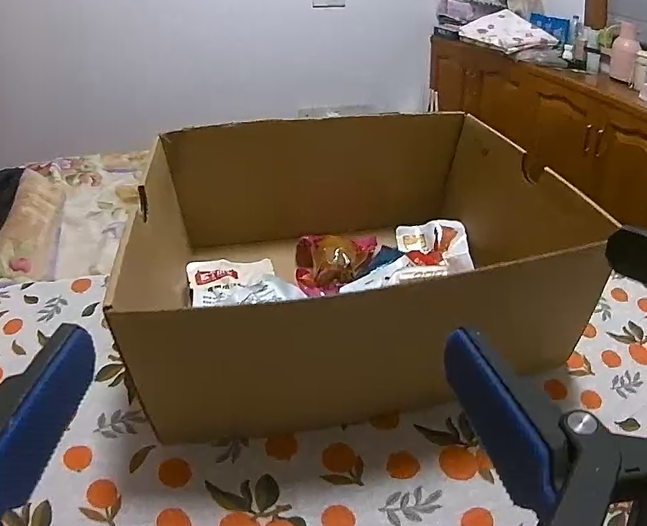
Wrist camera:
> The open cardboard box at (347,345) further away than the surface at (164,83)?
No.
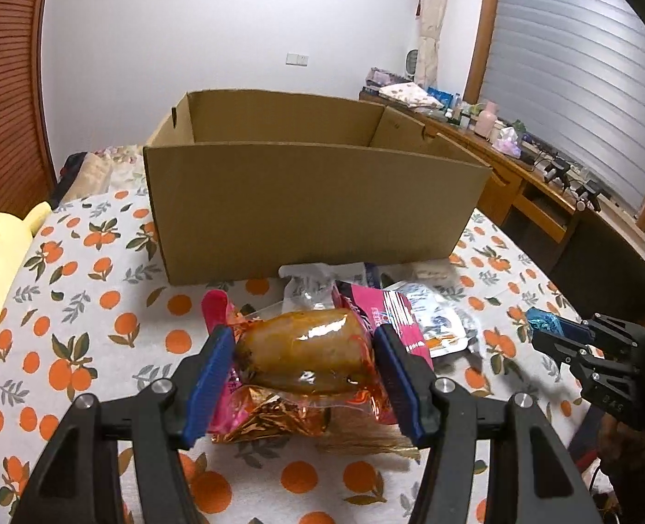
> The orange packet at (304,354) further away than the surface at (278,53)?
No.
